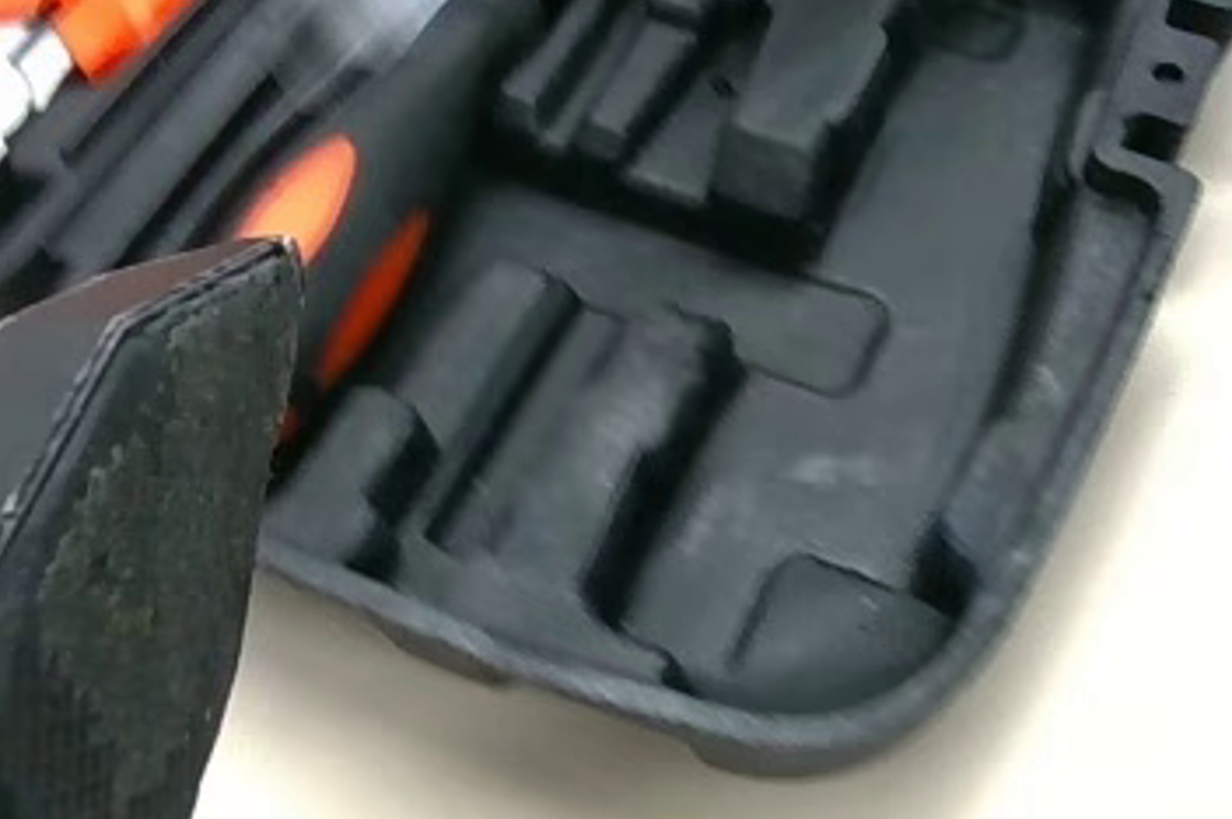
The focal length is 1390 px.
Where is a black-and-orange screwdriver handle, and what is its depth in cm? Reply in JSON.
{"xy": [362, 187], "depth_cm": 21.0}
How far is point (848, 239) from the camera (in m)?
0.224
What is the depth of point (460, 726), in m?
0.193
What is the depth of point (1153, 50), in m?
0.223
